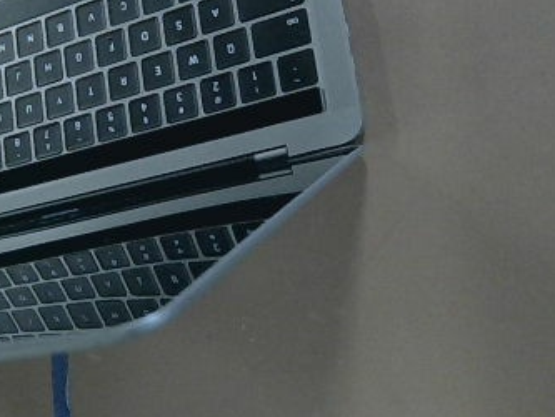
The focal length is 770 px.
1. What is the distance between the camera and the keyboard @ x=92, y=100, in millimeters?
368
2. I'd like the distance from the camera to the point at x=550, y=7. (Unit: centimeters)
30.9
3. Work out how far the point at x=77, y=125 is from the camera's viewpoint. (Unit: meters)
0.370
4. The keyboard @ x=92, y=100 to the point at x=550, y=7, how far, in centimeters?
20.6
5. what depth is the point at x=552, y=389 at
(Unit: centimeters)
29.6
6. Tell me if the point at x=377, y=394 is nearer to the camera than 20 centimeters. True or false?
False
